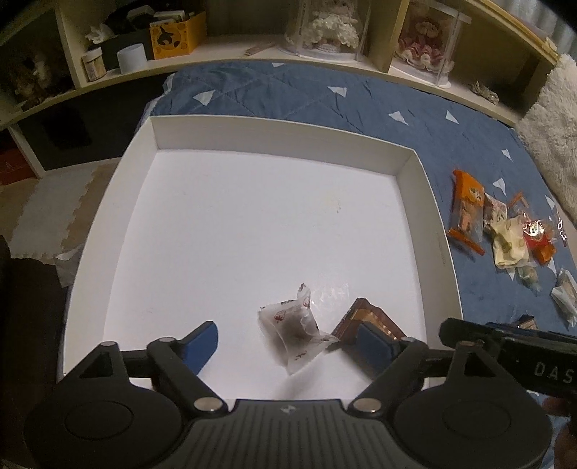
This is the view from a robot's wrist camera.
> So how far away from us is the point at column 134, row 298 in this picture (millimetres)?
Approx. 209 mm
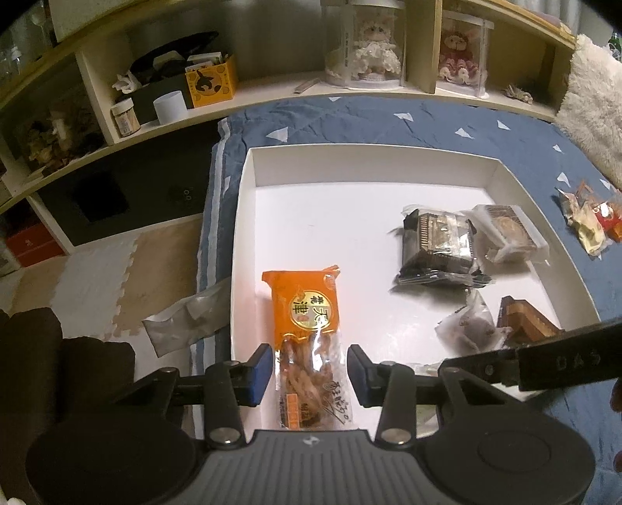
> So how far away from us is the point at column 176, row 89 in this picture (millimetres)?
Approx. 453 mm
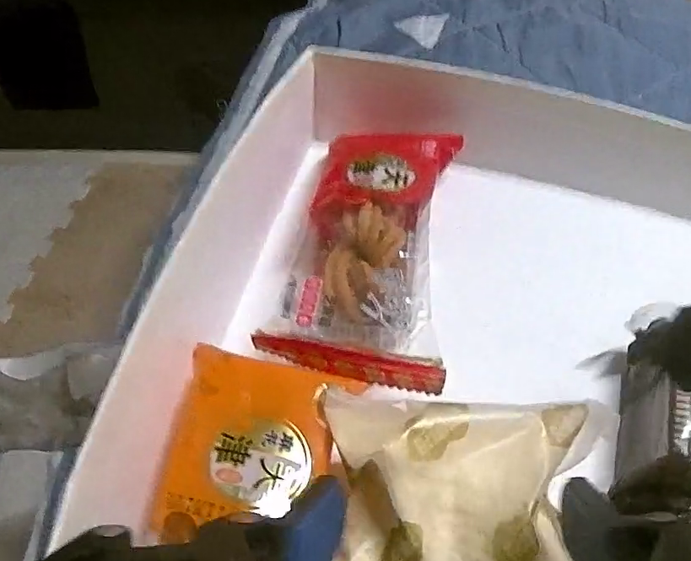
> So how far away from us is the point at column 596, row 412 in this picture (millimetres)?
Approx. 204 mm
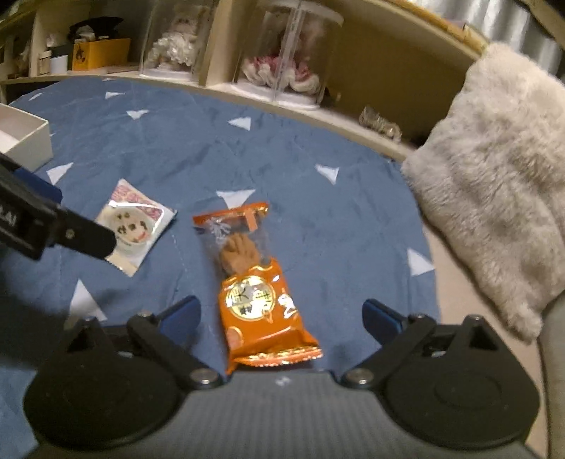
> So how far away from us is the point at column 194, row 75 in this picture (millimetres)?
Approx. 450 mm
